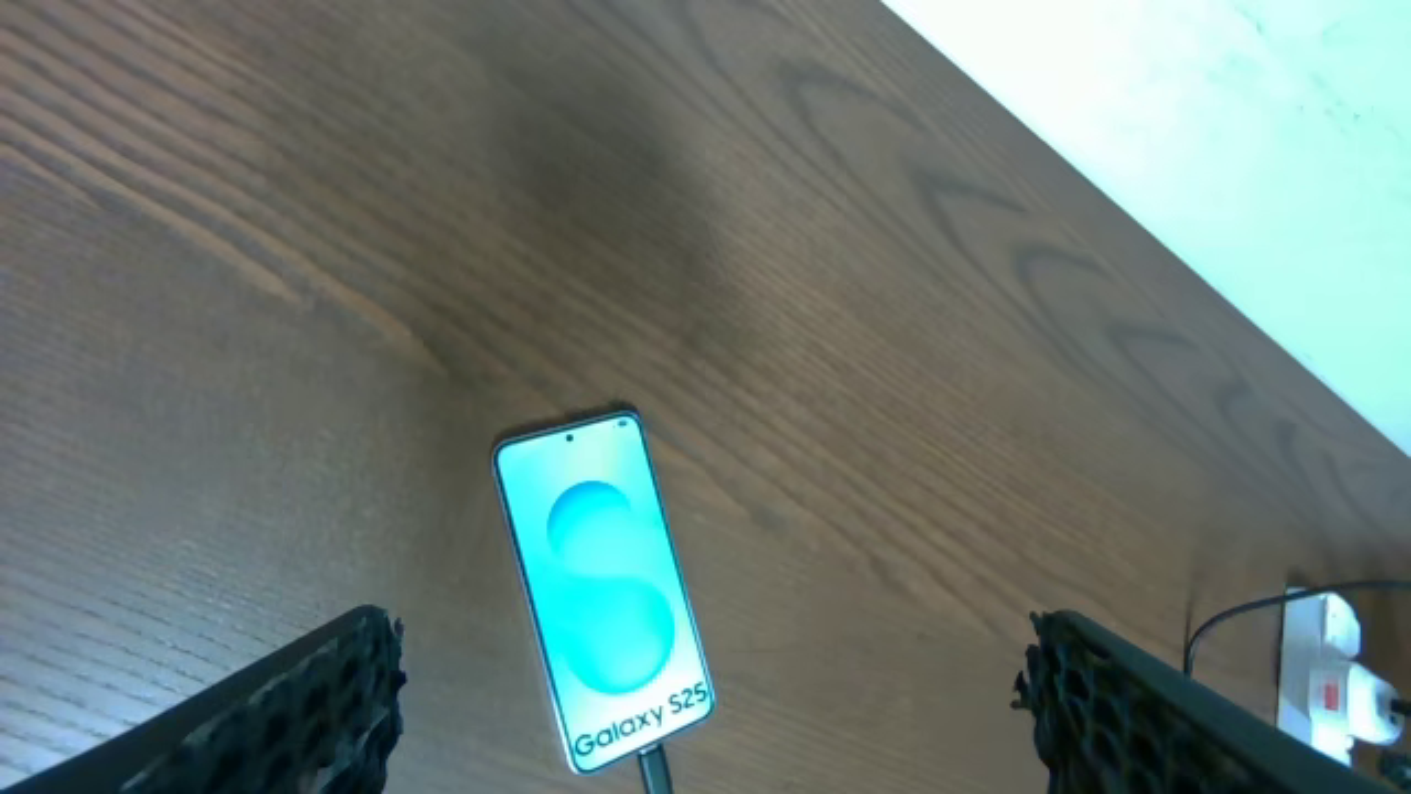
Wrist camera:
Operator: Please tell me how long the phone is.
Robot: Approx. 147 millimeters.
Operator: The phone: how wide?
Robot: Approx. 68 millimeters.
Operator: Could you estimate how far the phone is from the camera?
Robot: Approx. 316 millimeters.
